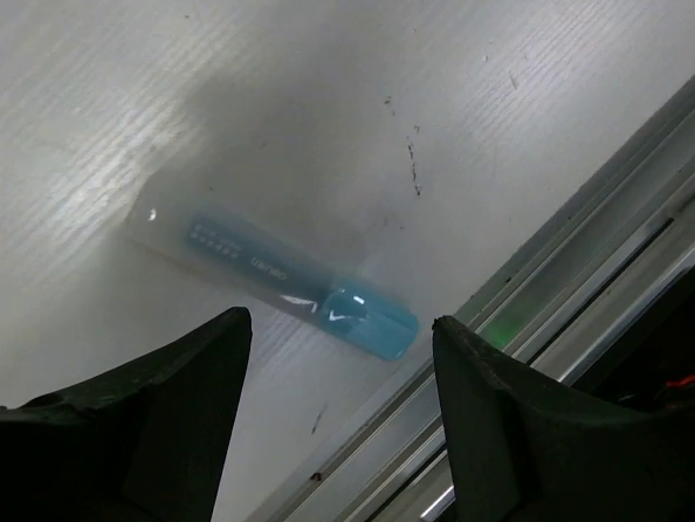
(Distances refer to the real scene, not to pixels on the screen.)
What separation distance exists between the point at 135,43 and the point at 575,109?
170 millimetres

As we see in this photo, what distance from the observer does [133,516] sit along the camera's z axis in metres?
0.077

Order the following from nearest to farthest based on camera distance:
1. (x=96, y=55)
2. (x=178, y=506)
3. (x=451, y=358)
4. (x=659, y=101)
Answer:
(x=178, y=506)
(x=451, y=358)
(x=96, y=55)
(x=659, y=101)

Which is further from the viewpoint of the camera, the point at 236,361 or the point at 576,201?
the point at 576,201

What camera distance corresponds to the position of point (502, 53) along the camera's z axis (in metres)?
0.178

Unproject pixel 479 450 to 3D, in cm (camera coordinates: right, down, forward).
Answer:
(2.7, 3.9, 9.3)

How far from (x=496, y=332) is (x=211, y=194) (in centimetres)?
14.6

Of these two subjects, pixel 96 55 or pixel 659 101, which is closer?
pixel 96 55

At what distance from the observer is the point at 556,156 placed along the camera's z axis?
19.7 centimetres

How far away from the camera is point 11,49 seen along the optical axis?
0.140 metres

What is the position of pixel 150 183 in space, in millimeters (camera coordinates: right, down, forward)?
(-68, -27, 160)

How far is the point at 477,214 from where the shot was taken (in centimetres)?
19.6

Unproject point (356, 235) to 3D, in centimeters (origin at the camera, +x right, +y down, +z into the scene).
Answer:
(0.4, -1.0, 18.5)

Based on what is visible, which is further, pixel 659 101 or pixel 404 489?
pixel 404 489

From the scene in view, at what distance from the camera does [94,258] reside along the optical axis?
163 millimetres

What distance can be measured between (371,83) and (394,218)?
0.052 m

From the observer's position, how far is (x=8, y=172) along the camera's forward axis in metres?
0.149

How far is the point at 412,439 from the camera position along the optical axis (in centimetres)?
22.9

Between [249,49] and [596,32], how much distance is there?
5.46 inches

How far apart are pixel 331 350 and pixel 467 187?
0.089 m

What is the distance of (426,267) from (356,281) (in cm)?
3.2

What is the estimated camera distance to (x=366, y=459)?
8.92 inches

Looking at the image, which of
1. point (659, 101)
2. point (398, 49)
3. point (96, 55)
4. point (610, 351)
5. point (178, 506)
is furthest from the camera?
point (610, 351)
